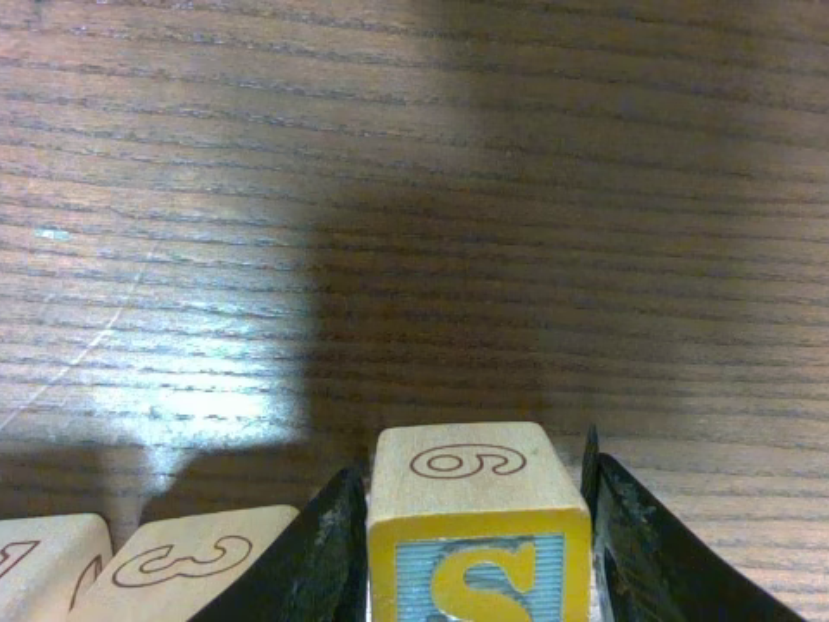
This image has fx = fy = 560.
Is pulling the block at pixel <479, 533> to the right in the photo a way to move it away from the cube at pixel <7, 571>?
yes
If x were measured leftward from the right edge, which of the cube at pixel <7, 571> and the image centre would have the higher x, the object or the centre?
the object
